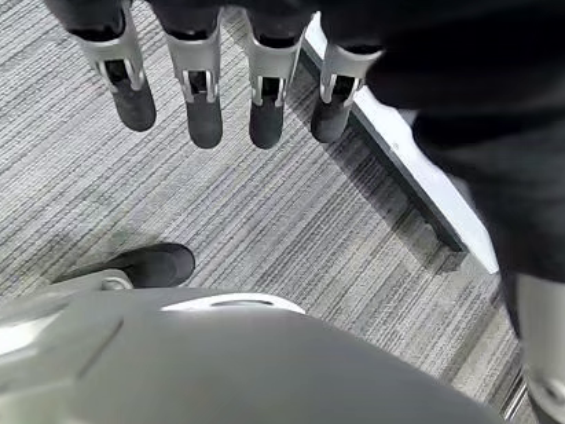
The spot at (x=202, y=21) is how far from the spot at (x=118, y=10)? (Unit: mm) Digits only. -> 26
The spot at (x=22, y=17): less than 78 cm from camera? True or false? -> True
